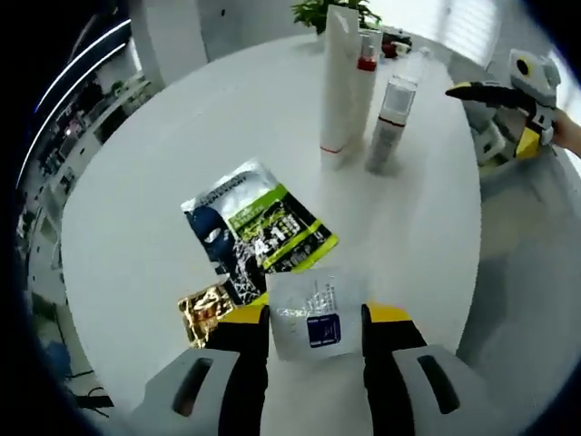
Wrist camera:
Guess how far pixel (235,275) is from the lens. I'd estimate 174 mm.
Give me the range from the camera to pixel (343,183). The depth is 224 mm.
what is distance of pixel (244,290) to the camera 169 mm, roughly.
Where along the depth axis is pixel (391,151), counting from the camera? It's roughly 187 mm from the lens.
Which one is closer to the lens, pixel (264,213) or pixel (331,113), in this image? Pixel (331,113) is the nearer one.
